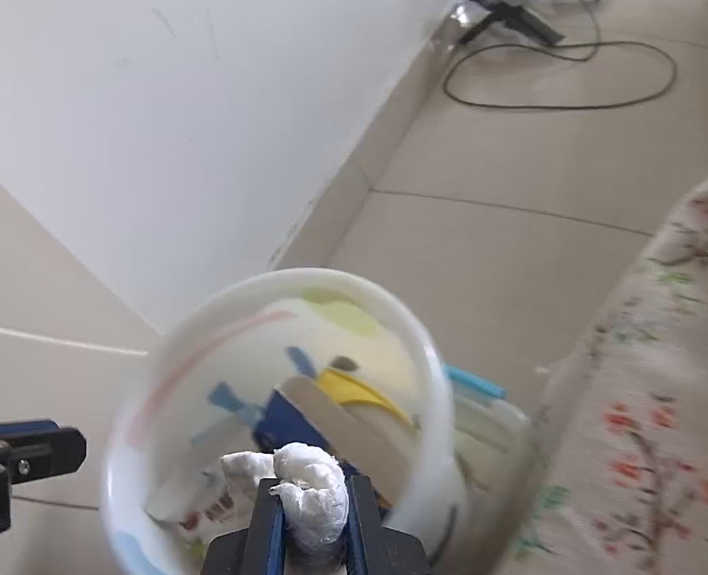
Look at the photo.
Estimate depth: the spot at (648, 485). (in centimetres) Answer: about 12 centimetres
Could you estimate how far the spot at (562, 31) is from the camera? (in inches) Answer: about 38 inches
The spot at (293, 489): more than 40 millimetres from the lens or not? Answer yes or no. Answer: yes
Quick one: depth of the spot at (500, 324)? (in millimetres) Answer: about 557 millimetres
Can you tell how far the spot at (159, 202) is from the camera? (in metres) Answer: about 0.45 metres
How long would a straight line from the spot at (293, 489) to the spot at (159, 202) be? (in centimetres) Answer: about 42 centimetres
